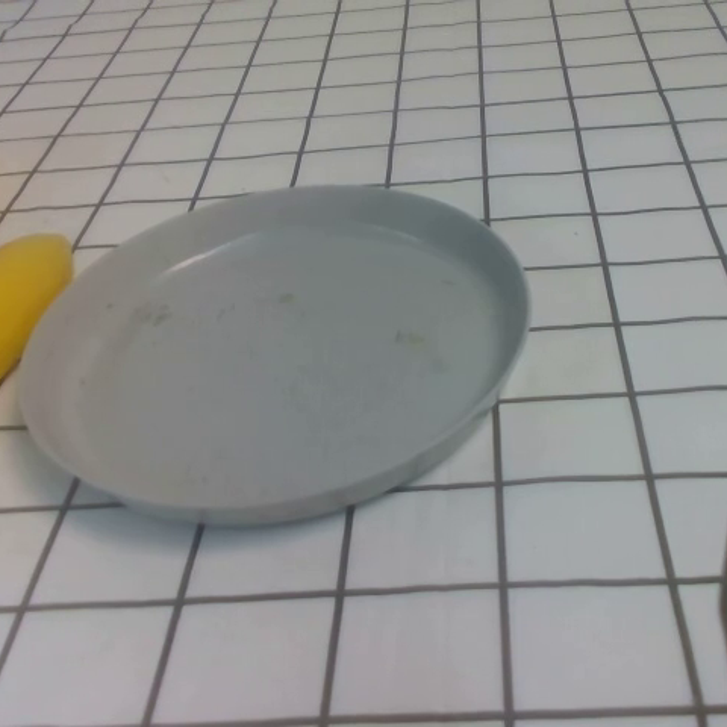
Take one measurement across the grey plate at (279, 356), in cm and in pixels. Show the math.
Actual size: about 17.8 cm
Edges: (20, 408), (529, 306)
Size in pixels = sqrt((529 - 20)^2 + (408 - 306)^2) = 519 px
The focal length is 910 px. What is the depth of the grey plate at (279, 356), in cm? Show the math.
Distance from the camera = focal length * actual size / size in pixels = 910 * 17.8 / 519 = 31.2 cm
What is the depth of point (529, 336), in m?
0.336
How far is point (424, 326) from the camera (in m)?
0.341
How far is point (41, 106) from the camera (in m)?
0.523
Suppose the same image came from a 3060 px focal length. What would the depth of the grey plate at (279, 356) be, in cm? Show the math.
Distance from the camera = focal length * actual size / size in pixels = 3060 * 17.8 / 519 = 104.9 cm
